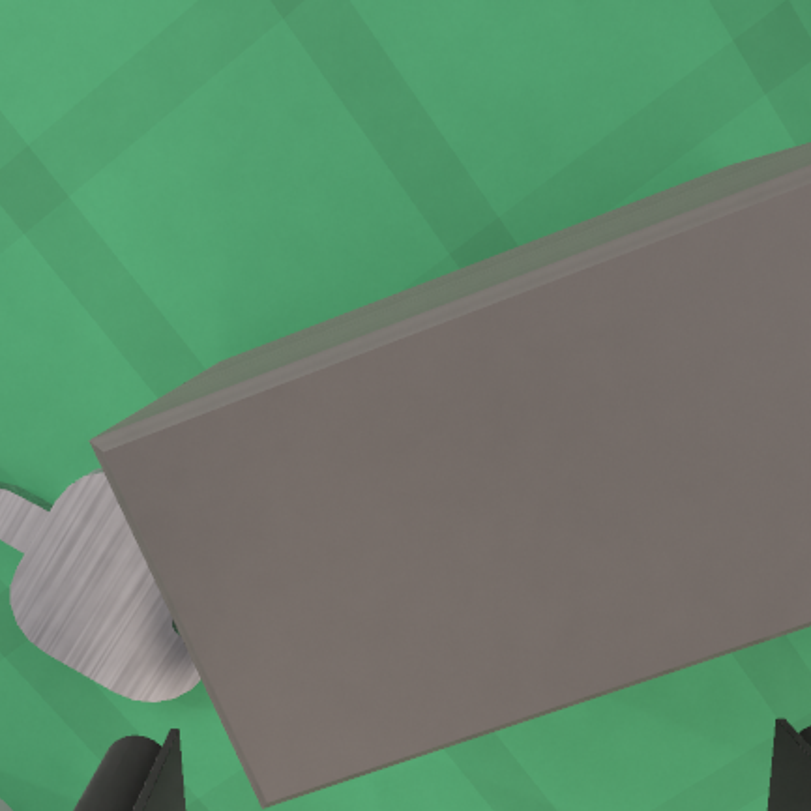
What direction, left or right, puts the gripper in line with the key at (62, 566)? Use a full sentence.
Relative to the end effector, the key at (62, 566) falls on the left.
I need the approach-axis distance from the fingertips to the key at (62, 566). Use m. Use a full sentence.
The remaining forward travel before the fingers are even with the key at (62, 566) is 0.01 m.
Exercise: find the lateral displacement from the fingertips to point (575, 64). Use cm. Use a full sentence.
The off-center distance of point (575, 64) from the gripper centerline is 1 cm right.
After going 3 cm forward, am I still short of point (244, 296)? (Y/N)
N
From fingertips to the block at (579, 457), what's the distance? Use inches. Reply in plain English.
Straight-line range from the fingertips to the block at (579, 457): 2 in.
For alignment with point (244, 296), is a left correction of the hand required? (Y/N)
Y
